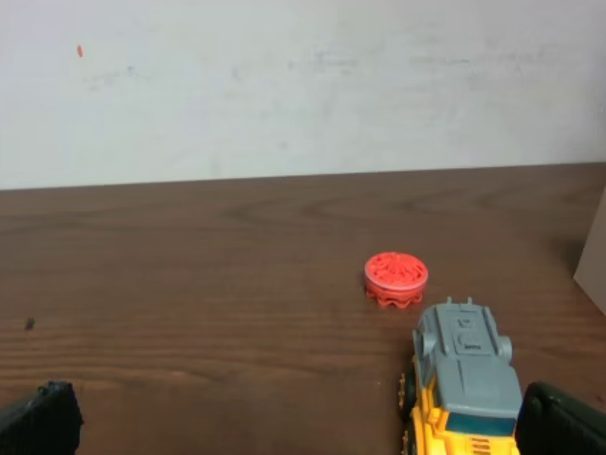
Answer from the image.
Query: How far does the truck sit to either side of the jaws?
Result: right: 8.2 centimetres
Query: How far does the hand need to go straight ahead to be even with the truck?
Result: about 9.8 centimetres
